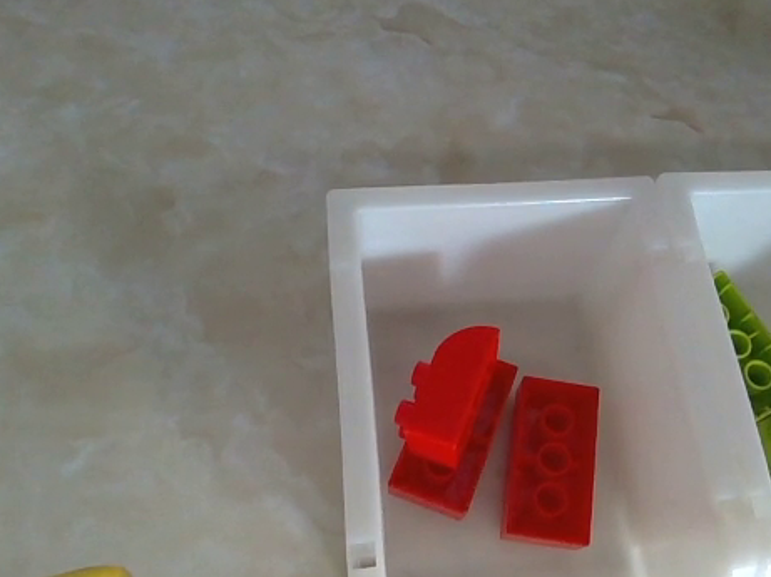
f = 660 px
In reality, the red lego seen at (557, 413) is 3.3 cm wide.
